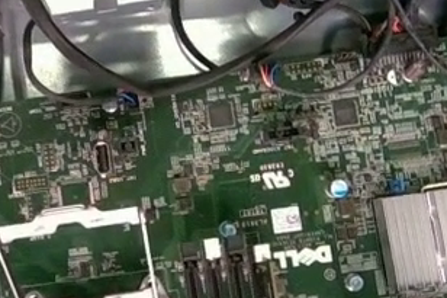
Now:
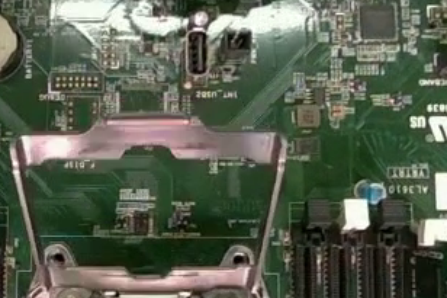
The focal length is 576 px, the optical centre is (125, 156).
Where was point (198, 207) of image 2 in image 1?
[120, 254]
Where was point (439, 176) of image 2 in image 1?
[273, 211]
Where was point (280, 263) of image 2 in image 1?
[178, 283]
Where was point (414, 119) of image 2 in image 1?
[252, 177]
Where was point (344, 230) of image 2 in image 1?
[208, 258]
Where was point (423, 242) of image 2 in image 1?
[256, 259]
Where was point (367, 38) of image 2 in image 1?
[216, 127]
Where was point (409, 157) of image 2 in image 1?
[253, 202]
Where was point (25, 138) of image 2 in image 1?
out of view
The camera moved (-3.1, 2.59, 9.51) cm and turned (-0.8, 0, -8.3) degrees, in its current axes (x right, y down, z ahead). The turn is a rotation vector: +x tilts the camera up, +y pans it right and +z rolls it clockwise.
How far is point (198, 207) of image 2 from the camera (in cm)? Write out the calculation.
Match in image 1: (120, 254)
Lens distortion: small
Without the rotation = (120, 254) rotated by (0.8, 0, 8.3) degrees = (107, 244)
Disparity in x = 107 - 198 = -91 px
Pixels from centre = 107 - 125 = -18 px
Depth = (focal length * move right - pixels from centre * move ahead) / disparity = (576 * (-3.1) - (-18) * 9.51) / (-91) = (-1785.6 - (-171.18)) / (-91) = -1614.42 / (-91) = 17.7 cm
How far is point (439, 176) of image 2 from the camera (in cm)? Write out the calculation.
Match in image 1: (273, 211)
Lens distortion: small
Without the rotation = (273, 211) rotated by (0.8, 0, 8.3) degrees = (264, 224)
Disparity in x = 264 - 439 = -175 px
Pixels from centre = 264 - 125 = 139 px
Depth = (focal length * move right - pixels from centre * move ahead) / disparity = (576 * (-3.1) - 139 * 9.51) / (-175) = (-1785.6 - 1321.89) / (-175) = -3107.49 / (-175) = 17.8 cm
